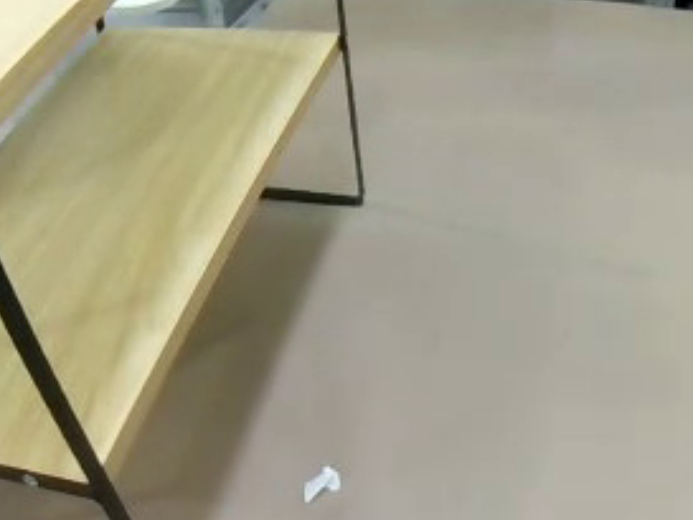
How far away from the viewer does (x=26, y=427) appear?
16.49 inches

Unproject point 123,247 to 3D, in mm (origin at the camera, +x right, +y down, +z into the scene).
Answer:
(-126, -8, 511)

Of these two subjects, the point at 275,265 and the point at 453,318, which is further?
the point at 275,265

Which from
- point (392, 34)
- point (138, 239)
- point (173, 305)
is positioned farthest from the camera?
point (392, 34)

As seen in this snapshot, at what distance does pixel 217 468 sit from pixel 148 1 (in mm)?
726

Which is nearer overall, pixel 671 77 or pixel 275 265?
pixel 275 265

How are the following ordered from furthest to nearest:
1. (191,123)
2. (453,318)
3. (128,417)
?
1. (453,318)
2. (191,123)
3. (128,417)

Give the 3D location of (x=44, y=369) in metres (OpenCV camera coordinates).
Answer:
(-0.116, 0.040, 0.340)

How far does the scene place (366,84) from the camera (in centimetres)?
91.7

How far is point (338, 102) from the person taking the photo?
0.90 metres

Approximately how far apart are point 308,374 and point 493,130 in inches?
12.82

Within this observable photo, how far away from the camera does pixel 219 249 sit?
0.51 meters

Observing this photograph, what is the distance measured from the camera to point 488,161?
2.630 feet

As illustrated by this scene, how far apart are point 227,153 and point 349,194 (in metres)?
0.23

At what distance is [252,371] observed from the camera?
25.52 inches

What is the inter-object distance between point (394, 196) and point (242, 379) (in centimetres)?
22.4

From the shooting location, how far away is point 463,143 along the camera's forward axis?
82.6 cm

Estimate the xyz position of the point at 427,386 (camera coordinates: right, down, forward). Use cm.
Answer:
(5.5, 8.6, 62.0)

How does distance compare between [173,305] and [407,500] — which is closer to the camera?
[173,305]

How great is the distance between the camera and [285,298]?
2.299ft

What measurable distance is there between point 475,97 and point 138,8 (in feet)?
1.58

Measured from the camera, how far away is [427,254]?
0.72m

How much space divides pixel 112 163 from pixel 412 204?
28.2 centimetres
